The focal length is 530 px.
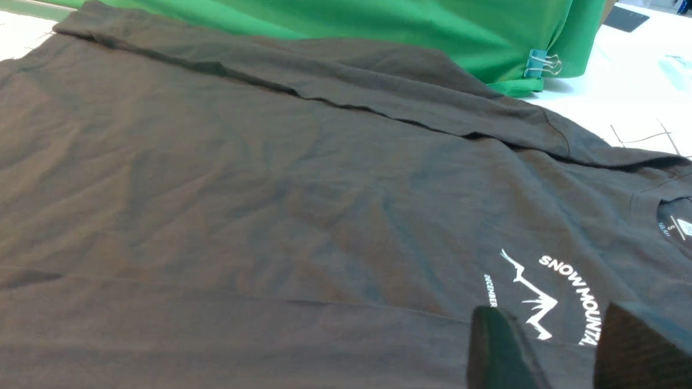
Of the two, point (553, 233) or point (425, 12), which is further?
point (425, 12)

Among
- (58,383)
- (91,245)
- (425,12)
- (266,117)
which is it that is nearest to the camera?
(58,383)

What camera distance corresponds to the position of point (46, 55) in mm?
524

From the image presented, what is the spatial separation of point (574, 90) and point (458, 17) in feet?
0.644

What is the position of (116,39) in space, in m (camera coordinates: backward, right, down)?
(-0.554, -0.232, -0.157)

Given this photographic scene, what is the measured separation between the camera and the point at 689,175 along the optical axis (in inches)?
19.69

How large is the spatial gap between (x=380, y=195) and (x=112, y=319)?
20.6cm

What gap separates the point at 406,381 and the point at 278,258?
4.40 inches

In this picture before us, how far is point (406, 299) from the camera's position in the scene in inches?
12.53

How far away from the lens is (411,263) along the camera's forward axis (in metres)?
0.347

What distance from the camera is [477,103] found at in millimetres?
572

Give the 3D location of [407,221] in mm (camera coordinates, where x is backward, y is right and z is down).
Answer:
(-388, 45, 20)

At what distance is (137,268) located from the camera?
312 millimetres

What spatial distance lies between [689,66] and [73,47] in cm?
89.6

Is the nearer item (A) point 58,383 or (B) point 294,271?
(A) point 58,383

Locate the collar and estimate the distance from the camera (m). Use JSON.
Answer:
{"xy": [681, 220], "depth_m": 0.446}

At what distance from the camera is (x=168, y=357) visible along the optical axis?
264mm

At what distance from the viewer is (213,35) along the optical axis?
597mm
